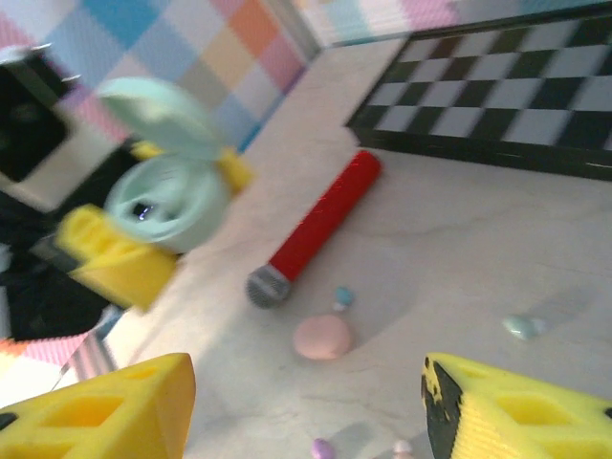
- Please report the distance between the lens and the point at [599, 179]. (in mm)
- 318 millimetres.
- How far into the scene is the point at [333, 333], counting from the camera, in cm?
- 36.5 centimetres.
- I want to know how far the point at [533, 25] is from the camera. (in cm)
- 40.8 centimetres.
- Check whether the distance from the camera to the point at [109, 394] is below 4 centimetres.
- Nope.
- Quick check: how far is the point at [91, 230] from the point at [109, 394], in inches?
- 4.3 inches.
